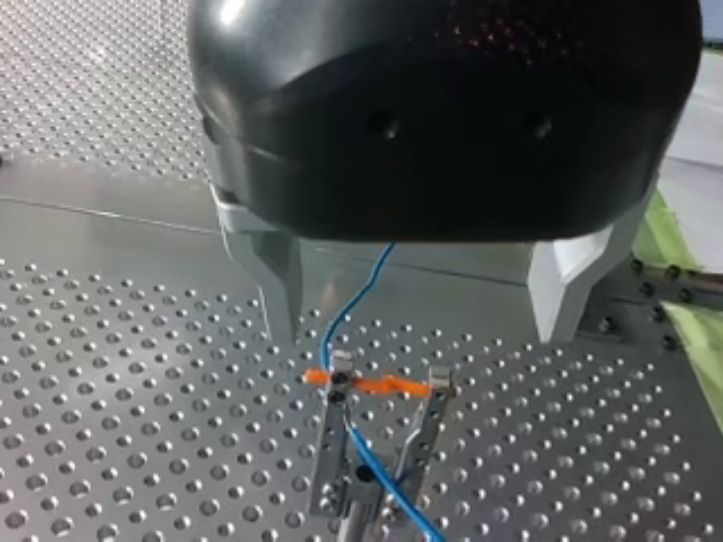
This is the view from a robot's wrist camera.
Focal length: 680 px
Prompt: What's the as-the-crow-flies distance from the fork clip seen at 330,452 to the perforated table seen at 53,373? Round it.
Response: That's roughly 24 centimeters.

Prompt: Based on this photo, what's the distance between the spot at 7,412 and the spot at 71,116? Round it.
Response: They're about 33 centimeters apart.

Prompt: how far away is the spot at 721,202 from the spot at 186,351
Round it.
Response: The distance is about 52 centimeters.

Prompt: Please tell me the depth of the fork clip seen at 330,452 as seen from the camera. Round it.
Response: Its depth is about 19 centimeters.

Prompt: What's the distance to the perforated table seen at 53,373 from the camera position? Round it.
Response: Around 37 centimeters.

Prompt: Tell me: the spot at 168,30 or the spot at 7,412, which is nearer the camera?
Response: Should be the spot at 7,412.

